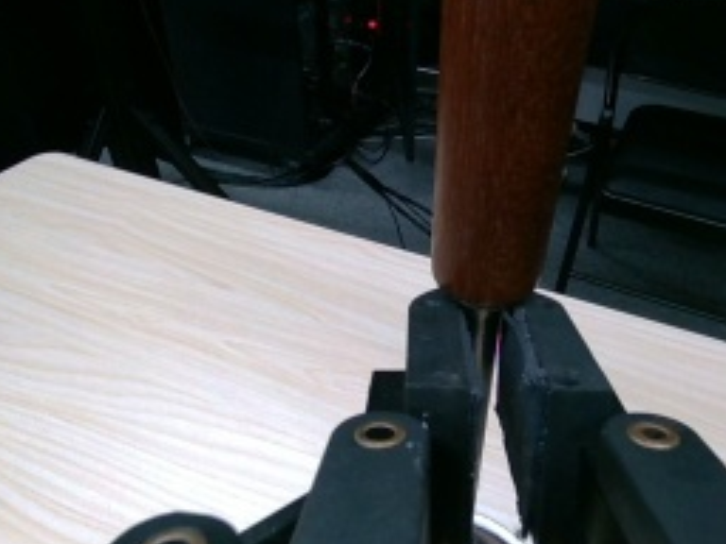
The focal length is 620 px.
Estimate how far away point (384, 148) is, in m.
2.038
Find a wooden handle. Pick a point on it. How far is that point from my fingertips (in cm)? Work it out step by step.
Where the fingertips would meet: at (475, 347), depth ≈ 11.2 cm
Wooden handle: at (517, 9), depth ≈ 6.9 cm
Ahead = object depth - fingertip depth = 6.9 - 11.2 = -4.3 cm
Right of the fingertips ≈ 0.1 cm
Down from the fingertips ≈ -4.1 cm
Straight-line distance = √(ahead² + right² + down²) = √((-4.3)² + 0.1² + (-4.1)²) = 5.9 cm
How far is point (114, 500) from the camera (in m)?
0.381
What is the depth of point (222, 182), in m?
1.837
